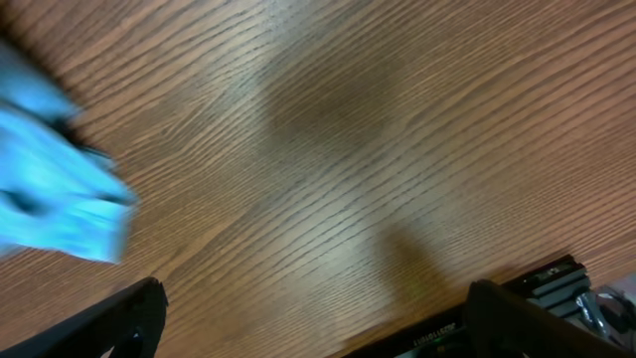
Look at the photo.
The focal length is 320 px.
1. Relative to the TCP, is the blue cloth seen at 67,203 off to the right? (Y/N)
N
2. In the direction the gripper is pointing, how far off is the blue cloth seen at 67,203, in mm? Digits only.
159
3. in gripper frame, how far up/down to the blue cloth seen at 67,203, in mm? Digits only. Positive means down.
59
